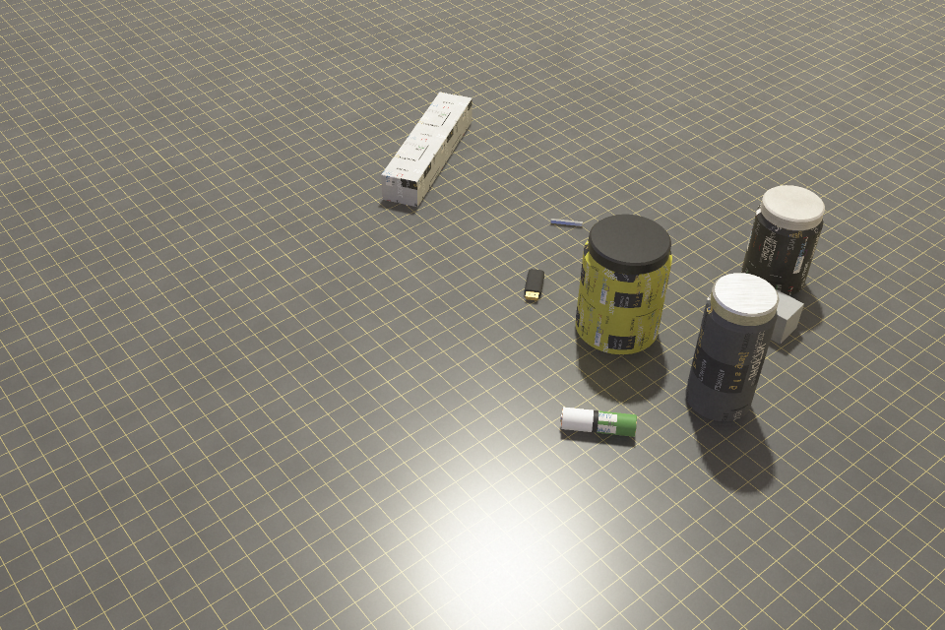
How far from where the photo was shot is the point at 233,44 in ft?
4.99

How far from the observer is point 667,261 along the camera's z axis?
99.4 cm

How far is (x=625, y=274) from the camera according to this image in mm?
975

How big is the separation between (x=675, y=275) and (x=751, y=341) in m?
0.25

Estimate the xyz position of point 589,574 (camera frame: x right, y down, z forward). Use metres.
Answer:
(0.098, 0.218, 0.856)

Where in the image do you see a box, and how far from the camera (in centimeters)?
(426, 150), 125.5 centimeters

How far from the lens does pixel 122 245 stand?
3.830ft

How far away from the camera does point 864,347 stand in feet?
3.49

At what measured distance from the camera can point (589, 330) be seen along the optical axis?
103.9cm

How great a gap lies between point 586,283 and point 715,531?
27.1 cm

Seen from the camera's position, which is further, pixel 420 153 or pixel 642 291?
pixel 420 153

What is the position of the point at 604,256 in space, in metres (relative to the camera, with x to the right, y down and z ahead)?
(0.127, -0.056, 0.974)

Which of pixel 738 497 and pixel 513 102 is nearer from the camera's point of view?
pixel 738 497

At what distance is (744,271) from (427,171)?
393mm

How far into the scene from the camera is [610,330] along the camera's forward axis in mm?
1021

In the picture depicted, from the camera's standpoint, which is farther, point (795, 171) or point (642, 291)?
point (795, 171)

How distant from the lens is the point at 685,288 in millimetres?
1128

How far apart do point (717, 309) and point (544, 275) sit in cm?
27.7
